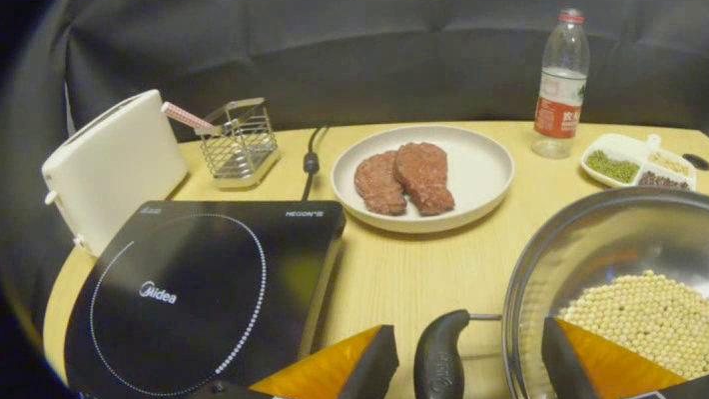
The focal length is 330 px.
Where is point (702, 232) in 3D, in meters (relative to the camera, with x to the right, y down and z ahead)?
(0.292, 0.039, 0.149)

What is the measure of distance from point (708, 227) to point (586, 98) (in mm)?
372

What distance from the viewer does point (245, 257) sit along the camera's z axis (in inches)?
10.10

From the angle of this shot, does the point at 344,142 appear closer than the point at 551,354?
No

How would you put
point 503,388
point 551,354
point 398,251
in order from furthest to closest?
point 398,251 > point 503,388 > point 551,354

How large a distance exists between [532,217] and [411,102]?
1.109ft

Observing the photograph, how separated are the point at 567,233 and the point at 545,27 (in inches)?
17.24

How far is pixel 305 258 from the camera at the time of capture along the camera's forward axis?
247 mm

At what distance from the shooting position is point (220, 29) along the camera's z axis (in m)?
0.495

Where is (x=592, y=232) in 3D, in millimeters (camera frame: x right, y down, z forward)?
(176, 31, 190)

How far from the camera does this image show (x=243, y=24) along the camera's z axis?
48.6cm

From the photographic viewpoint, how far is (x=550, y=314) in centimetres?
18.1

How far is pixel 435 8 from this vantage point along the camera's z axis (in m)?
0.416

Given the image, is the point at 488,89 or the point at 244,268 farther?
the point at 488,89

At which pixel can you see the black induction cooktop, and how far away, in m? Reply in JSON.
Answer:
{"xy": [197, 290], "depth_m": 0.231}

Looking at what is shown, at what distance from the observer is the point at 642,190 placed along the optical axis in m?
0.181

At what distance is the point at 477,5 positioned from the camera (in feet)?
1.300

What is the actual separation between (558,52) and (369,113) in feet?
1.150
